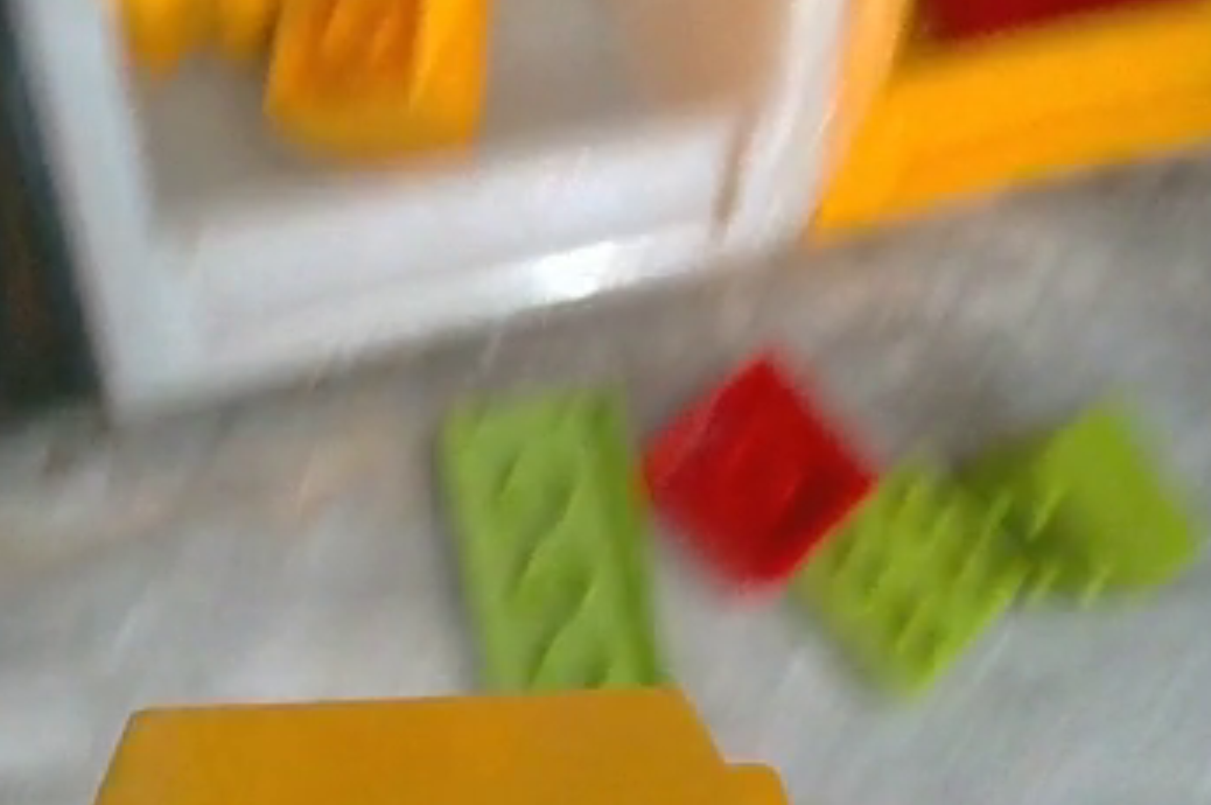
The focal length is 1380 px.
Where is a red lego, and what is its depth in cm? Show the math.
Location: (754, 474)
Edge pixels: (690, 410), (821, 541)
Apparent span = √((821 − 690)² + (541 − 410)²) = 185 px
True span ≈ 3.3 cm
Distance from the camera = focal length × true span ÷ apparent span = 1380 × 3.3 ÷ 185 = 24.6 cm
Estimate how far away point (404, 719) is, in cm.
9.0
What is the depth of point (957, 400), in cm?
27.4
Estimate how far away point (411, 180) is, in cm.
21.2
